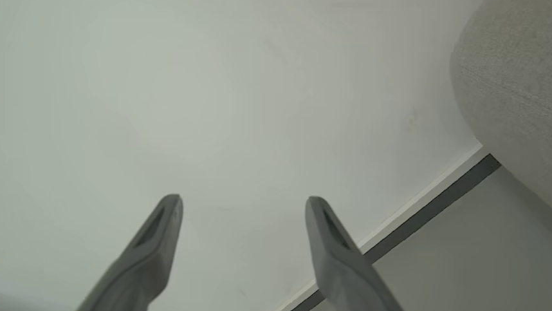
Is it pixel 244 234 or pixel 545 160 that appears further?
pixel 244 234

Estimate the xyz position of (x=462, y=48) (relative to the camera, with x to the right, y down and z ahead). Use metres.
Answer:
(0.208, -0.120, 0.378)

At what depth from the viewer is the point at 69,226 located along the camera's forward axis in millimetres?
669

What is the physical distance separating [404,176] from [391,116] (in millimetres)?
134

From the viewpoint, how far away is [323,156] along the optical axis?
0.609 meters

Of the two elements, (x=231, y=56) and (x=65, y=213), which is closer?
(x=231, y=56)

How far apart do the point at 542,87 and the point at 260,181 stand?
1.487 feet

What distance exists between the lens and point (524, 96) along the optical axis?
28.0 centimetres

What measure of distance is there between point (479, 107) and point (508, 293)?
0.333 meters

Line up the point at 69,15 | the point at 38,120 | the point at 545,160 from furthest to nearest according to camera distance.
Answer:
the point at 38,120 > the point at 69,15 > the point at 545,160

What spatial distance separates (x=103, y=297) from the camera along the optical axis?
6.3 cm

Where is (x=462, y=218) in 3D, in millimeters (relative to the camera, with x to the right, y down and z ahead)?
(360, 124, 627)

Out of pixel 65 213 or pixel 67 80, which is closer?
pixel 67 80

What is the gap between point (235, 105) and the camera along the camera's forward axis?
0.555 meters

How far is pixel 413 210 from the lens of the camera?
0.667 metres

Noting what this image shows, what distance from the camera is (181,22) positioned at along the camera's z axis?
1.607 feet

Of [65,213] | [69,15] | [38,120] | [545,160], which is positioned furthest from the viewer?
[65,213]

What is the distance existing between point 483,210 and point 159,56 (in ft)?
2.109

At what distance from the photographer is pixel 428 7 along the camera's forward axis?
0.499m

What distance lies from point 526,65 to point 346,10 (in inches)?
10.96

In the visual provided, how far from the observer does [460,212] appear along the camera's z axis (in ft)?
2.100

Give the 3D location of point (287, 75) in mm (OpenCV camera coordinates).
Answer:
(16, -132, 535)
